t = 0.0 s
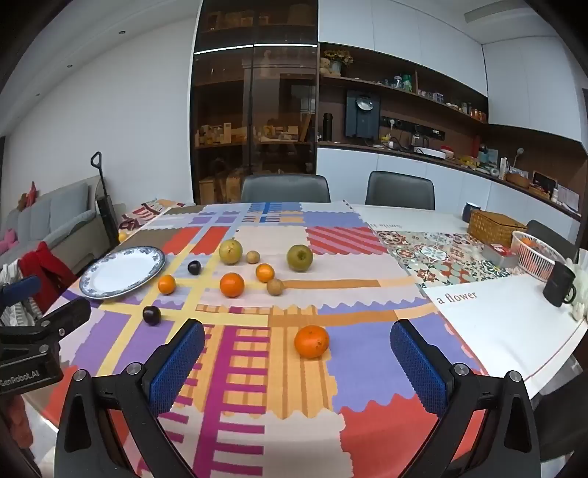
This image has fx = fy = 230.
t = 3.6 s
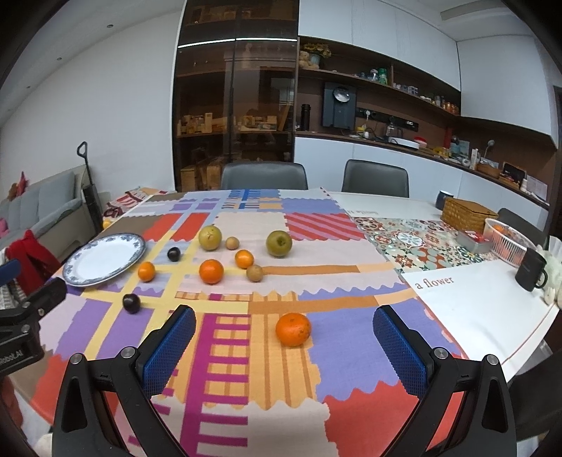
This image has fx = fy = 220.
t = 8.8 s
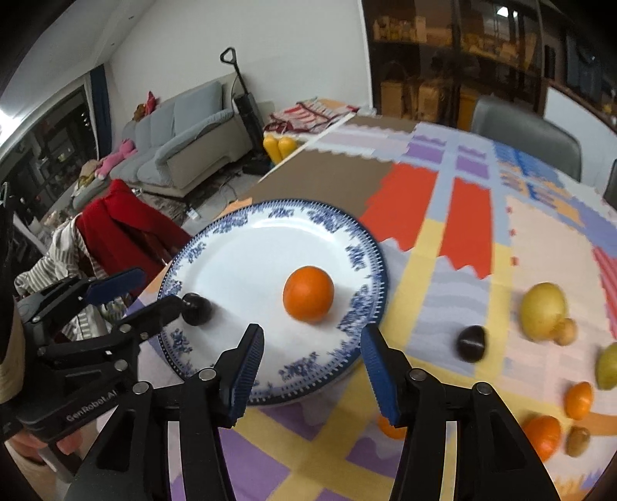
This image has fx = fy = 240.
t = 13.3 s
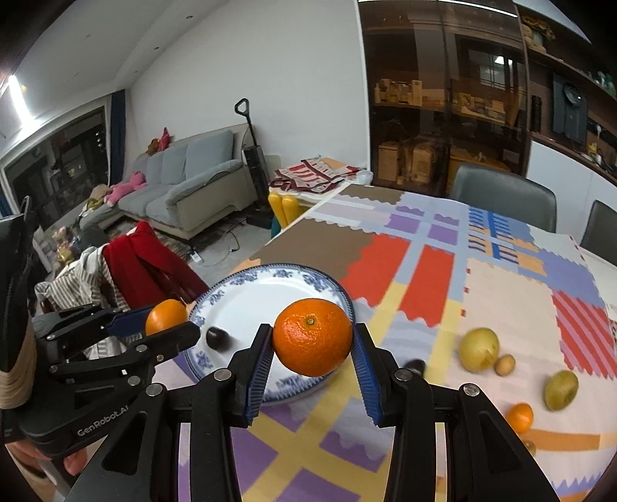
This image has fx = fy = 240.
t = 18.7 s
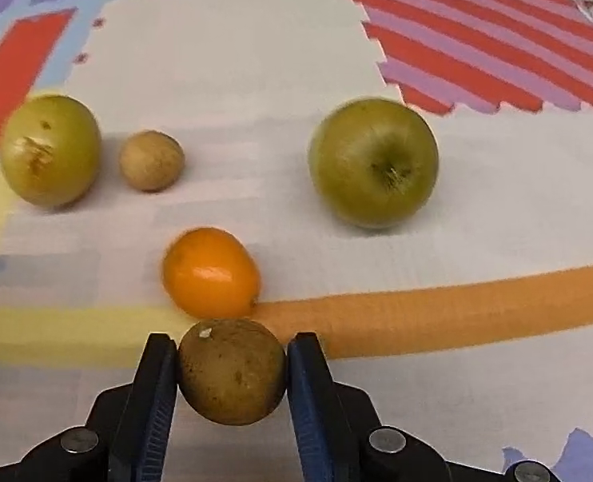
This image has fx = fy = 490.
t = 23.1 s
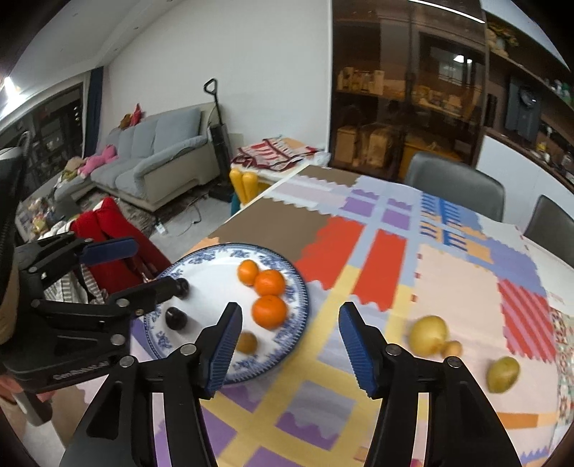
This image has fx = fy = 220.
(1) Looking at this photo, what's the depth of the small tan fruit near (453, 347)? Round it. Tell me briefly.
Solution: Maybe 19 cm.
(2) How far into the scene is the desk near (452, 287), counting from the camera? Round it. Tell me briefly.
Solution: Close to 28 cm.
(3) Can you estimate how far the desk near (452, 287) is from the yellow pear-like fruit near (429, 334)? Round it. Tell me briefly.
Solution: ~15 cm
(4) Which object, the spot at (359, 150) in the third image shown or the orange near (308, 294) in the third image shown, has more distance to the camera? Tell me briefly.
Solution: The spot at (359, 150) in the third image shown, by depth.
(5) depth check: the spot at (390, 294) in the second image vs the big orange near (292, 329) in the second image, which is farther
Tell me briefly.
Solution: The spot at (390, 294) in the second image is the farther one.
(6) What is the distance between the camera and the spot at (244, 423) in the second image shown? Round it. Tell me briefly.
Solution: I'd estimate 15 cm.
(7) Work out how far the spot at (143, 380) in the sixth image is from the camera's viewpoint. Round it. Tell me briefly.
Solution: Somewhere near 6 cm.
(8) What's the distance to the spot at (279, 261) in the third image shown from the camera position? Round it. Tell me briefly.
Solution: Around 22 cm.
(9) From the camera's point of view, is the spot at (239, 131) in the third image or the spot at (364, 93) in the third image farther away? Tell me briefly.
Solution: I'd go with the spot at (239, 131) in the third image.
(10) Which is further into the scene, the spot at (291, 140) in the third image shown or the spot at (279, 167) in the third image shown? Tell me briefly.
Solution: The spot at (291, 140) in the third image shown is the more distant one.
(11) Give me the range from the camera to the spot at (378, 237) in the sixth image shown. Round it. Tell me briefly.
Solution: 37 cm.
